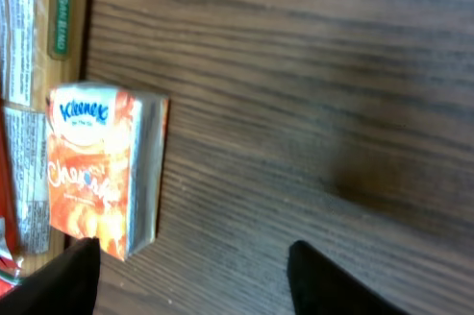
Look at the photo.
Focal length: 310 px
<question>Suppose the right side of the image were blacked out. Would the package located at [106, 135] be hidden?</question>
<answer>No.</answer>
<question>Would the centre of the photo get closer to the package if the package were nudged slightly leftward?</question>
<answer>No.</answer>
